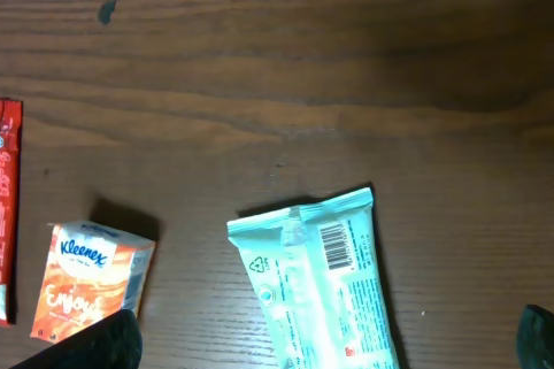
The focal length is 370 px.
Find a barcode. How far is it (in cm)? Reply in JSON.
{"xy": [333, 236], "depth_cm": 20.7}
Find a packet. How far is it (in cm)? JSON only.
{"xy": [99, 258], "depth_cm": 21.2}
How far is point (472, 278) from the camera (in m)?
0.215
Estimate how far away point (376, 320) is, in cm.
20.4
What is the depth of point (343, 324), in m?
0.203
